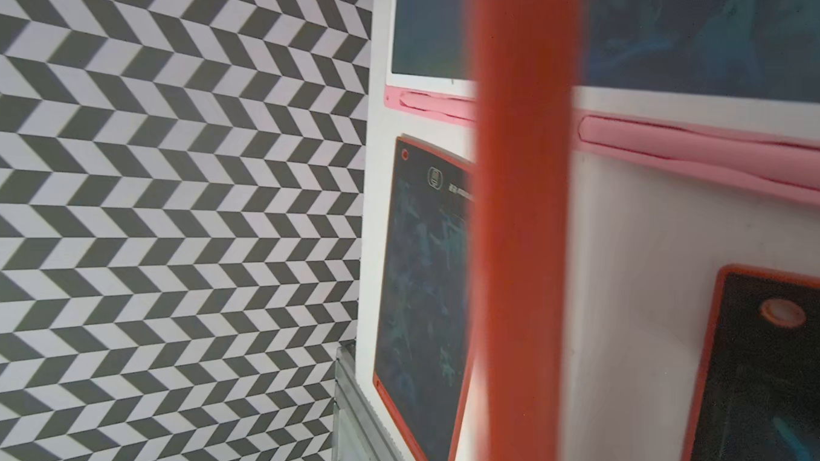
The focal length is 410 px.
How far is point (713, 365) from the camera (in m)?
0.134
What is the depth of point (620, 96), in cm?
15.1
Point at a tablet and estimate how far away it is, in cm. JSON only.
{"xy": [421, 341], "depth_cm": 29.5}
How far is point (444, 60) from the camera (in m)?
0.257
